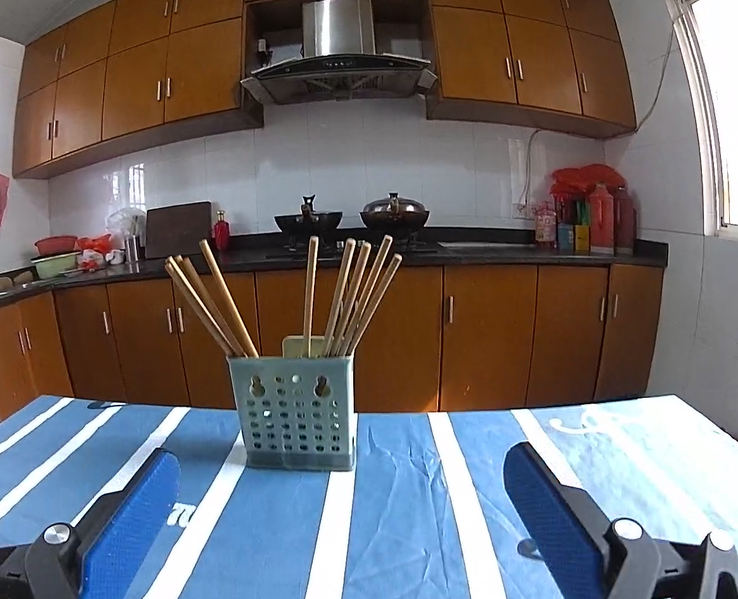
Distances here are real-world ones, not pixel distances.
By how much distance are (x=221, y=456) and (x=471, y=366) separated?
135.5cm

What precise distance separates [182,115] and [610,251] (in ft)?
7.24

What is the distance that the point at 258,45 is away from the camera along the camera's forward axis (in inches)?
68.70

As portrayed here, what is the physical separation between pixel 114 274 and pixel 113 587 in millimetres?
1928

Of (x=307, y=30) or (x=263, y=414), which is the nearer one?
(x=263, y=414)

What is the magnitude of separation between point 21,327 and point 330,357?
71.40 inches

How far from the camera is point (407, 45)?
1.88 metres

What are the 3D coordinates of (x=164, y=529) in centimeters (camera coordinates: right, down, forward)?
(-19.9, 22.2, 29.5)

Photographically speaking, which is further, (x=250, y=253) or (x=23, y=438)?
(x=250, y=253)

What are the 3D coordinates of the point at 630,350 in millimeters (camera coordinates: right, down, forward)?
(1300, 214, 1610)

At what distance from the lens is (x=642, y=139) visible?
62.49 inches

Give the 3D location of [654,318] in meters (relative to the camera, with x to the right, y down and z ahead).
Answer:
(1.435, 0.055, 1.580)

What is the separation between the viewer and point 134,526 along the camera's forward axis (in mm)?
71

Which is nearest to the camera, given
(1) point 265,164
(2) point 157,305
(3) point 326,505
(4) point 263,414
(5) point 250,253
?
(3) point 326,505

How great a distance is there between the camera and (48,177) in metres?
1.90

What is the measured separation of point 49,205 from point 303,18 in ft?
6.85

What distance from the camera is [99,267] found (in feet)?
6.15

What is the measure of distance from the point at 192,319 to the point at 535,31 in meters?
2.19

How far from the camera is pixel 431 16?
152.3 centimetres

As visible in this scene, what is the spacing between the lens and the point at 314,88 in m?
1.75

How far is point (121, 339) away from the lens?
1585 millimetres

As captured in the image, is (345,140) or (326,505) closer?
(326,505)

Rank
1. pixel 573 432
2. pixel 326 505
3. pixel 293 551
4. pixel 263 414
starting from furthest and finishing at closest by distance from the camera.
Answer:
1. pixel 573 432
2. pixel 263 414
3. pixel 326 505
4. pixel 293 551
